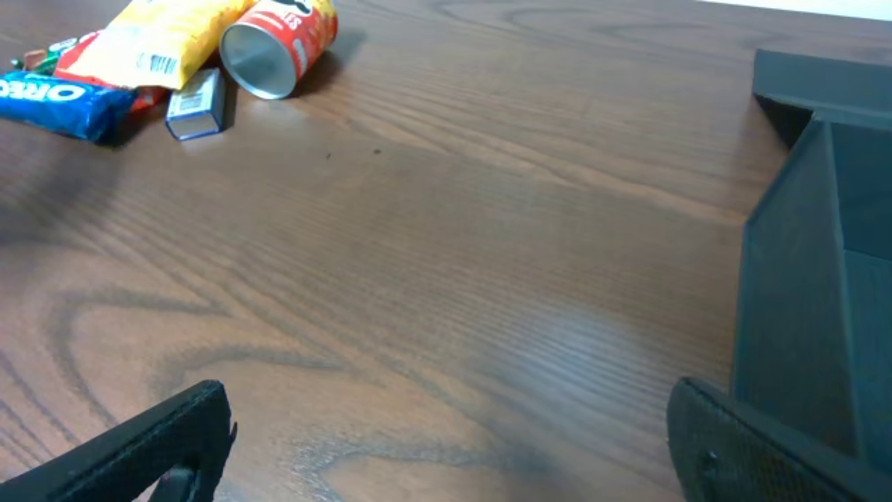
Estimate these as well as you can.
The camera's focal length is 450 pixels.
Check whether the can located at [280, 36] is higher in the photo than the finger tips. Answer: Yes.
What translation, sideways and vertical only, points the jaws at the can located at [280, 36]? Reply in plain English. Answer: Needs 5.3 inches to the left and 3.0 inches up to point at the can located at [280, 36].
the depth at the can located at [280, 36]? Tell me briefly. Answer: Around 14.5 inches.
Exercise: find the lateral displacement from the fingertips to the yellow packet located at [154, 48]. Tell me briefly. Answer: Should be 9.4 inches to the left.
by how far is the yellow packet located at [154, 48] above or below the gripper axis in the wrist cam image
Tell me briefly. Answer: Just 2.7 inches up.
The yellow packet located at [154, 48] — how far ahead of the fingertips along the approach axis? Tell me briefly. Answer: 12.9 inches ahead.
